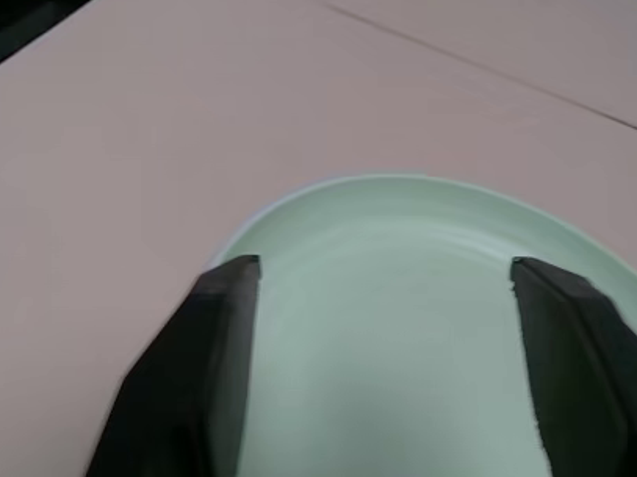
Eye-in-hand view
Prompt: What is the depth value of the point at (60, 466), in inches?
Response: 7.0 inches

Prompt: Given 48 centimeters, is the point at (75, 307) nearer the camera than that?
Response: yes

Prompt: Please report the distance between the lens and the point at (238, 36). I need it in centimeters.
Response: 34.8 centimeters

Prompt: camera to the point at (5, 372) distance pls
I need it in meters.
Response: 0.192 meters

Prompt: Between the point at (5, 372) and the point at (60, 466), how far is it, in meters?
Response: 0.036 meters

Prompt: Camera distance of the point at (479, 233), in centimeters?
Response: 25.9 centimeters

